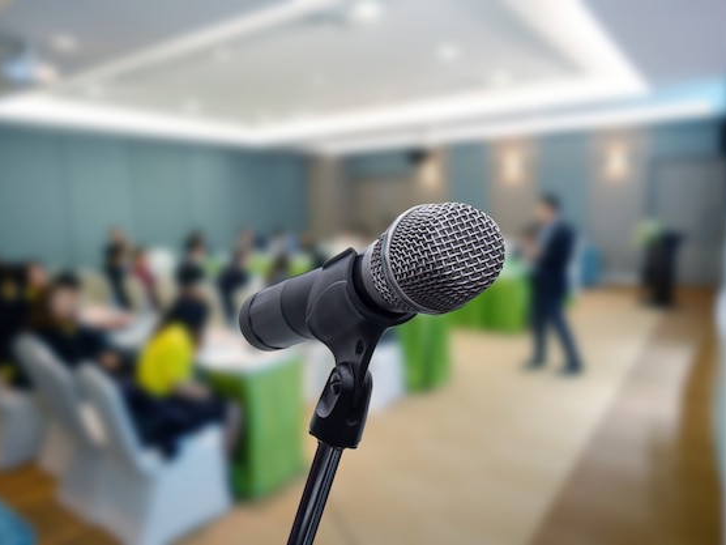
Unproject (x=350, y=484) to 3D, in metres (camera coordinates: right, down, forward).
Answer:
(-0.02, 0.39, 0.87)

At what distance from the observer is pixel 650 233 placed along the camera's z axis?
685 centimetres

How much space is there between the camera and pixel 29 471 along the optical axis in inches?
110

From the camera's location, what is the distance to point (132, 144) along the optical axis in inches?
334

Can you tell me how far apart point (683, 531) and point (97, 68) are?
5236 mm

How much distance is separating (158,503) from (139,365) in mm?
716

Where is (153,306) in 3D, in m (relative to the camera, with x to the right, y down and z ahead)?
(-2.17, 0.35, 4.97)

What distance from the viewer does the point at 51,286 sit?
2.63 meters

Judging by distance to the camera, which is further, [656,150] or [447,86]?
[656,150]

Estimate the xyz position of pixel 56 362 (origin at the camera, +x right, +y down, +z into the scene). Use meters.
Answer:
(-1.43, 0.42, 2.25)

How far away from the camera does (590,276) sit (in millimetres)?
8384

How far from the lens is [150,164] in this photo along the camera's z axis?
8.75 meters

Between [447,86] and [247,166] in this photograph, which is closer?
[447,86]

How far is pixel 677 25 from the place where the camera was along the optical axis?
328cm

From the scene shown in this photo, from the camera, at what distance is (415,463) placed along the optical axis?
227 centimetres

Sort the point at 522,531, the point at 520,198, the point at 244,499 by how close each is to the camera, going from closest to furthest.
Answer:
1. the point at 522,531
2. the point at 244,499
3. the point at 520,198

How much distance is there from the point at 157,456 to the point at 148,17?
8.99 feet

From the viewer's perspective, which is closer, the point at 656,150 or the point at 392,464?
the point at 392,464

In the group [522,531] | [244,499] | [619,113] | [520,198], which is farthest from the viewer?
[520,198]

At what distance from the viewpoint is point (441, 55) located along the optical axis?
471 cm

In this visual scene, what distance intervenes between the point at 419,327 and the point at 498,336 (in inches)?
79.4

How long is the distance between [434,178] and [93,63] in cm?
642

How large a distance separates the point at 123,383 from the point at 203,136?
7.29m
